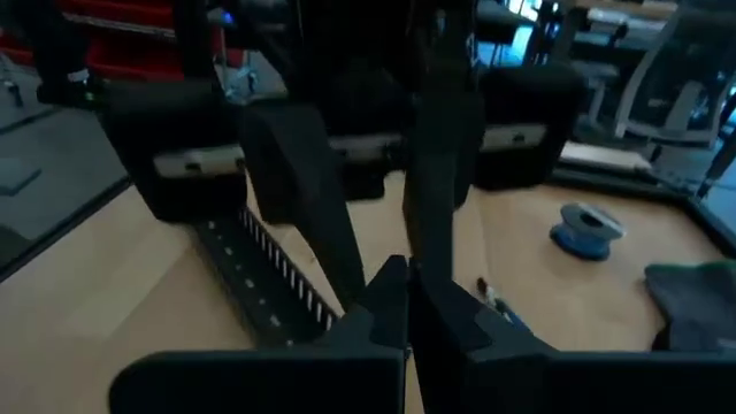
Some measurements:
Query: I'd like to know which is nearer the camera: the point at (426, 234) or the point at (652, 322).
Result: The point at (426, 234).
Query: So how far away from us is the point at (682, 250) in this picture? No need to be exact. Don't use digits.
Result: Four hundred fifty-six millimetres.
Query: What's the as-the-crow-flies distance from the point at (682, 250) to the point at (107, 207)? No need to be exact. Don't use digits.
Result: Six hundred seventy-nine millimetres.
Query: Any idea how far the point at (138, 209) is from the point at (52, 269)? No need to be exact. Don't use digits.
Result: Ninety-nine millimetres.
